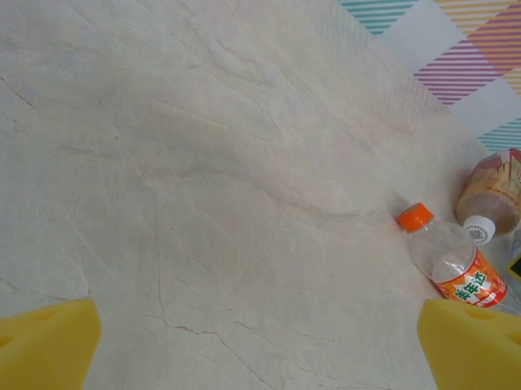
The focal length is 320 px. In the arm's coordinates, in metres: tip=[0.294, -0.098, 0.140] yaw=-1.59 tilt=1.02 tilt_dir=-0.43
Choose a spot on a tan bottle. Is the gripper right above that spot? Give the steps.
Tan bottle: at (487, 206)
Spot straight below the gripper: (143, 331)
Gap right in the image ≈ 0.379 m
Gap up in the image ≈ 0.144 m
Image right, in the arm's axes = (cos(yaw), sin(yaw)) = (cos(-1.59), sin(-1.59)) = (-0.019, -1.000)
Image up, in the arm's axes = (-sin(yaw), cos(yaw)) = (1.000, -0.019)
Move = gap right · image right + gap up · image up = 0.379 · (-0.019, -1.000) + 0.144 · (1.000, -0.019) = (0.137, -0.382) m
New position = tip + move = (0.294, -0.098) + (0.137, -0.382) = (0.431, -0.480) m
Distance to move = √(0.137² + (-0.382)²) = 0.406 m
Lined up (within 0.02 m)? 0.406 ≥ 0.02, so no
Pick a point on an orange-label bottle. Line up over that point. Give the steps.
Orange-label bottle: at (480, 288)
Spot straight below the gripper: (143, 331)
Gap right in the image ≈ 0.292 m
Gap up in the image ≈ 0.040 m
Image right, in the arm's axes = (cos(yaw), sin(yaw)) = (cos(-1.59), sin(-1.59)) = (-0.019, -1.000)
Image up, in the arm's axes = (-sin(yaw), cos(yaw)) = (1.000, -0.019)
Move = gap right · image right + gap up · image up = 0.292 · (-0.019, -1.000) + 0.040 · (1.000, -0.019) = (0.034, -0.293) m
New position = tip + move = (0.294, -0.098) + (0.034, -0.293) = (0.328, -0.391) m
Distance to move = √(0.034² + (-0.293)²) = 0.295 m
Lined up before moving (within 0.02 m)? 0.295 ≥ 0.02, so no
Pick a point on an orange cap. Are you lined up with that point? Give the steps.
Orange cap: at (417, 215)
Spot straight below the gripper: (143, 331)
Gap right in the image ≈ 0.246 m
Gap up in the image ≈ 0.111 m
Image right, in the arm's axes = (cos(yaw), sin(yaw)) = (cos(-1.59), sin(-1.59)) = (-0.019, -1.000)
Image up, in the arm's axes = (-sin(yaw), cos(yaw)) = (1.000, -0.019)
Move = gap right · image right + gap up · image up = 0.246 · (-0.019, -1.000) + 0.111 · (1.000, -0.019) = (0.106, -0.248) m
New position = tip + move = (0.294, -0.098) + (0.106, -0.248) = (0.400, -0.346) m
Distance to move = √(0.106² + (-0.248)²) = 0.270 m
Lined up (within 0.02 m)? 0.270 ≥ 0.02, so no
